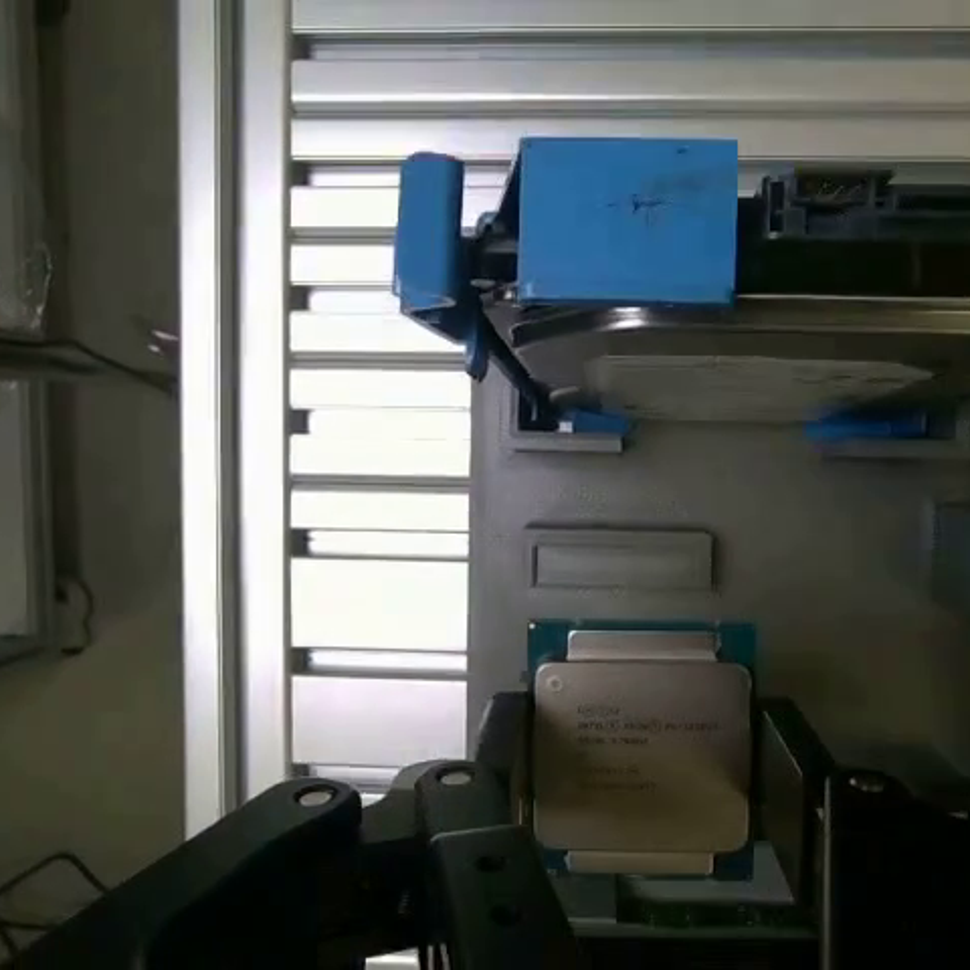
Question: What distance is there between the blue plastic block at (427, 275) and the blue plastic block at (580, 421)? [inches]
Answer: 5.7 inches

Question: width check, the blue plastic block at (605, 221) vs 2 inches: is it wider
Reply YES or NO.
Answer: NO

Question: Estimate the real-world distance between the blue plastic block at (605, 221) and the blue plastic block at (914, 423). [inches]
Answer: 6.1 inches

